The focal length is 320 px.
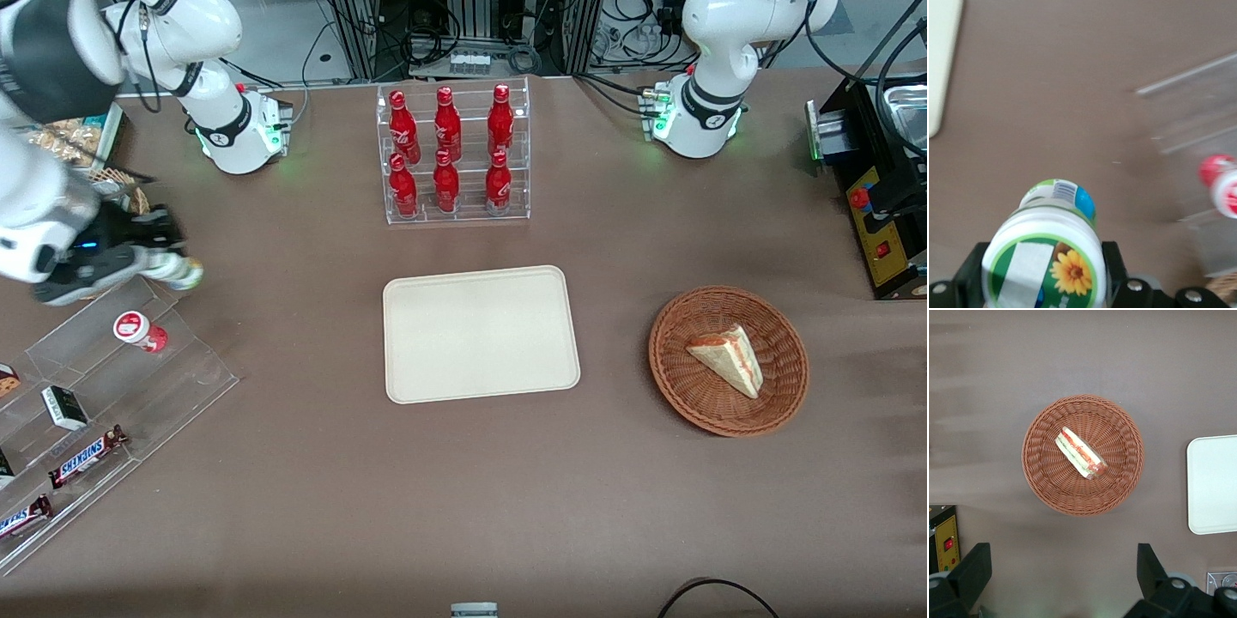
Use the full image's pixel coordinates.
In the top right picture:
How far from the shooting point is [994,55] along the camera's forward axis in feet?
1.624

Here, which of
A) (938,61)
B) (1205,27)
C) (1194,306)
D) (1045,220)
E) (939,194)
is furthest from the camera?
(939,194)

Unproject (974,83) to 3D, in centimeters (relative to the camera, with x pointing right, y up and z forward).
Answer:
(-17.8, 11.6, 50.9)

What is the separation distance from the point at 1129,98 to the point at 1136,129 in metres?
0.052

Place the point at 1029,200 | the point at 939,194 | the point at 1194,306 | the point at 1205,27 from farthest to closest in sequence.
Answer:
the point at 939,194 > the point at 1205,27 > the point at 1029,200 > the point at 1194,306

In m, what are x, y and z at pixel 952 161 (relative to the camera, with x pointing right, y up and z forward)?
(-0.231, -0.013, 0.548)

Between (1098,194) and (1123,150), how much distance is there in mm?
88

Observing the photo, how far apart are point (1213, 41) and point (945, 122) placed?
44.8 cm

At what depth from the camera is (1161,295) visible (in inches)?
4.38

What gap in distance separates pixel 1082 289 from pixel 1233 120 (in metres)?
0.450

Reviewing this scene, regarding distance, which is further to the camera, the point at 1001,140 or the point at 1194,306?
the point at 1001,140

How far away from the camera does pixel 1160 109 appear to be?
50.5cm

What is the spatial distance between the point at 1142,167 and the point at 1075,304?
41.2cm

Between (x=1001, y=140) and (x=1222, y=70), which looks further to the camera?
(x=1001, y=140)

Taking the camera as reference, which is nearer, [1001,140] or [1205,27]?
[1205,27]

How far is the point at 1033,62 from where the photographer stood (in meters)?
0.495

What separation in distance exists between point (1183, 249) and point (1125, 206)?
0.425ft

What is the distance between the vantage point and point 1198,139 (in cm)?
51.4

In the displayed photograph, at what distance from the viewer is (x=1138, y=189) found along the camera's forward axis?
0.544 metres

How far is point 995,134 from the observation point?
1.743ft

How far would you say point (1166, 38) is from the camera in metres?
0.476

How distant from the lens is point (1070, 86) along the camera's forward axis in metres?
0.502

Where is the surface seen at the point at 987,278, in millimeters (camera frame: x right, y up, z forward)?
(-39, -51, 130)
